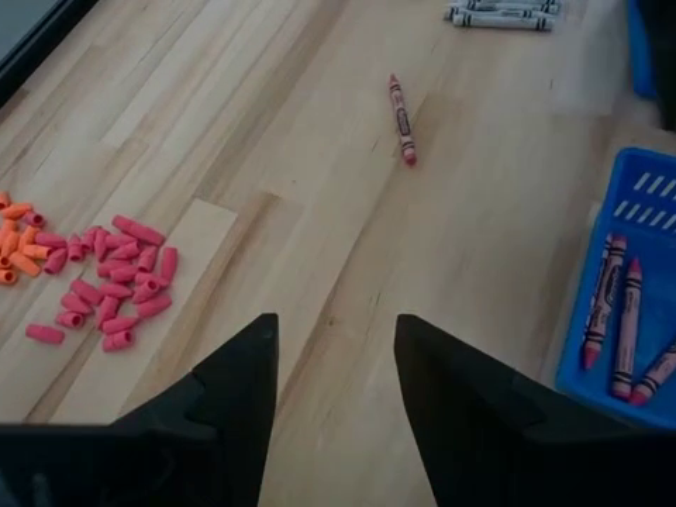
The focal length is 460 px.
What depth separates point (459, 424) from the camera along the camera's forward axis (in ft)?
0.246

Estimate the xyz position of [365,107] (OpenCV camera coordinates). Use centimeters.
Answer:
(2.2, -12.2, 38.6)

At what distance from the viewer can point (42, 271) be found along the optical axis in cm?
33.7

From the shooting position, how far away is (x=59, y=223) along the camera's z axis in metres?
0.358

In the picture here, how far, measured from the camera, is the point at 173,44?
0.443 metres

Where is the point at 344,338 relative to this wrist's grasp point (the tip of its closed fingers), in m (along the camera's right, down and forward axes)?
(0.003, 0.036, 0.191)

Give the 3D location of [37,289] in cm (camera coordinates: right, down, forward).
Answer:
(-23.2, 2.8, 33.1)

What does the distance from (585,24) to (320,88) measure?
0.231 m

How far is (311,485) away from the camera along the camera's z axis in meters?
0.264

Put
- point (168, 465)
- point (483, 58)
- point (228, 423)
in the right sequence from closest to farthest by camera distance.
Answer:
point (168, 465) → point (228, 423) → point (483, 58)

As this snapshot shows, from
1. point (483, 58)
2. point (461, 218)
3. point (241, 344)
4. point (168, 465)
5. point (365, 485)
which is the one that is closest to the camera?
point (168, 465)

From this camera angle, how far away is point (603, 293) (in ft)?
0.961

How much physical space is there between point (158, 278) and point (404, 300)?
0.174 meters

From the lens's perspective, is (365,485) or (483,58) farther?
(483,58)

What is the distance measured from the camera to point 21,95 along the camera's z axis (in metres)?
0.430

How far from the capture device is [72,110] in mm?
414

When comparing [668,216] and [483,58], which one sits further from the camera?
[483,58]

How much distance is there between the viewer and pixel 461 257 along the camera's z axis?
32.1cm

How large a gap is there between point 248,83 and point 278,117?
0.052m

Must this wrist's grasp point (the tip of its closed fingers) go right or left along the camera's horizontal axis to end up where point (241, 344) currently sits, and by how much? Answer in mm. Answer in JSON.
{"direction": "left", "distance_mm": 19}

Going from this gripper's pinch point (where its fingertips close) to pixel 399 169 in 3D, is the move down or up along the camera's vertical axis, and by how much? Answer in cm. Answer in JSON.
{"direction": "up", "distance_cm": 8.4}

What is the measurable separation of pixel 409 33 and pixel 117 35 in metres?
0.297

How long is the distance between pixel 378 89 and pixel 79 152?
270 millimetres

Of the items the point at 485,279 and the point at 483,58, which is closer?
the point at 485,279

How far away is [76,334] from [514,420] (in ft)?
1.085

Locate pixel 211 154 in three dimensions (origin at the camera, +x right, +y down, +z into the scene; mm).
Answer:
(-107, -84, 377)

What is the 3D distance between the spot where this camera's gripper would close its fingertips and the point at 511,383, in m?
0.045
